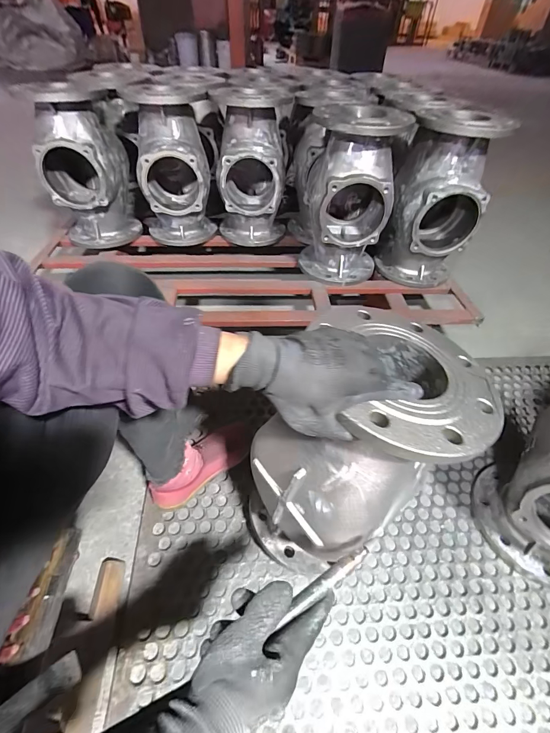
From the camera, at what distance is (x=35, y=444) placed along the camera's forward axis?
297mm

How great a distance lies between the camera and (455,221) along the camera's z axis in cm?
89.0

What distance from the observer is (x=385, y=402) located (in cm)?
31.1

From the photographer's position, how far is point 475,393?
0.352 m

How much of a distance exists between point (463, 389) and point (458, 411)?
0.037 m

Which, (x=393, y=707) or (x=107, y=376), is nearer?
(x=107, y=376)

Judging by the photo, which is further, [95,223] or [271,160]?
[95,223]

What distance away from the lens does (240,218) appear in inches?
41.17

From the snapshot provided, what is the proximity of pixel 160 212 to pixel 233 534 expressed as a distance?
900 mm

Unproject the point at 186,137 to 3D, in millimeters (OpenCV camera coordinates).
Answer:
(-245, -640, 935)

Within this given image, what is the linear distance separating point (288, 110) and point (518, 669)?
1431 mm

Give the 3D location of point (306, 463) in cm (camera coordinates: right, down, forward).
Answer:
(3.5, 11.0, 38.1)

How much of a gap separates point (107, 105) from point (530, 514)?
145.7 cm

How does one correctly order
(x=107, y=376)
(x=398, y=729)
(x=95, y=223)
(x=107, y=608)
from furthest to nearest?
(x=95, y=223)
(x=107, y=608)
(x=398, y=729)
(x=107, y=376)

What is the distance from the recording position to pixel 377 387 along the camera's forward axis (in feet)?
0.968

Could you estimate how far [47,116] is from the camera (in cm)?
83.2

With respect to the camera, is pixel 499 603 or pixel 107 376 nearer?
pixel 107 376

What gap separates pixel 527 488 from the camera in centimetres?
48.1

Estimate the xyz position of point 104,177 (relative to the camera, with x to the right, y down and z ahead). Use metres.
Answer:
(-0.469, -0.520, 0.920)

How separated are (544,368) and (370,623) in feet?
2.532

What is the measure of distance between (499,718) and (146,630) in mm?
498

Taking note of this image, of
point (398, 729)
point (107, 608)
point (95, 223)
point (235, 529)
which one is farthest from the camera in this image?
point (95, 223)

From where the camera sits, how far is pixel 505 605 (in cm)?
52.8
